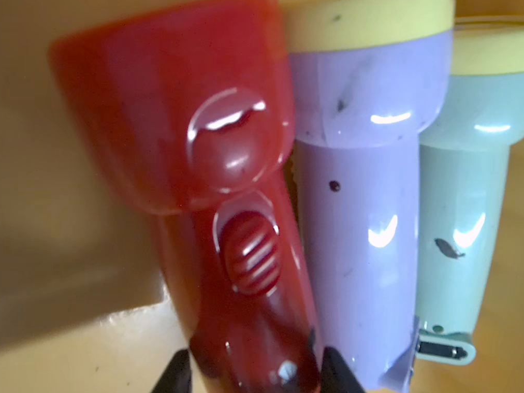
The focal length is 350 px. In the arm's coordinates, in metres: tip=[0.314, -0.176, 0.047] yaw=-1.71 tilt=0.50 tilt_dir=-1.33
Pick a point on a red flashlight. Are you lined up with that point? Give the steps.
Red flashlight: at (175, 81)
Where the gripper would land: (256, 353)
Offset right in the picture ≈ -0.020 m
Offset up in the picture ≈ 0.070 m
Picture right, in the arm's axes = (cos(yaw), sin(yaw)) = (cos(-1.71), sin(-1.71)) = (-0.139, -0.990)
Picture up, in the arm's axes = (-sin(yaw), cos(yaw)) = (0.990, -0.139)
Move = offset right × picture right + offset up × picture up = -0.020 × (-0.139, -0.990) + 0.070 × (0.990, -0.139) = (0.072, 0.010) m
Target = tip + move = (0.314, -0.176) + (0.072, 0.010) = (0.386, -0.166) m
Distance to move = √(0.072² + 0.010²) = 0.073 m
Lined up (within 0.02 m)? 0.073 ≥ 0.02, so no
